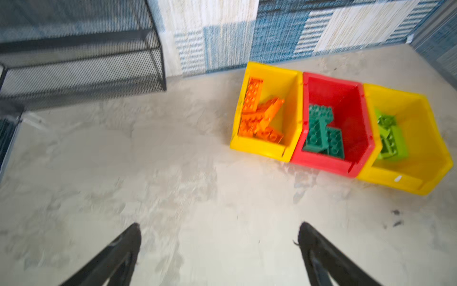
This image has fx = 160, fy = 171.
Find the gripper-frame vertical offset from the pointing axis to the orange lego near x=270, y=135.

0.059 m down

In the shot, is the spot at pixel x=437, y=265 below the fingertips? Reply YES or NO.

YES

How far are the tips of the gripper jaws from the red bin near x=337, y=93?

approx. 0.394 m

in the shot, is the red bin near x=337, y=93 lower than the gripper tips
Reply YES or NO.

NO

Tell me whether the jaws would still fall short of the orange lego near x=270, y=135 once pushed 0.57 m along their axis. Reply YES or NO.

NO

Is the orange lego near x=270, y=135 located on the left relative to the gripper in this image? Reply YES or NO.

NO

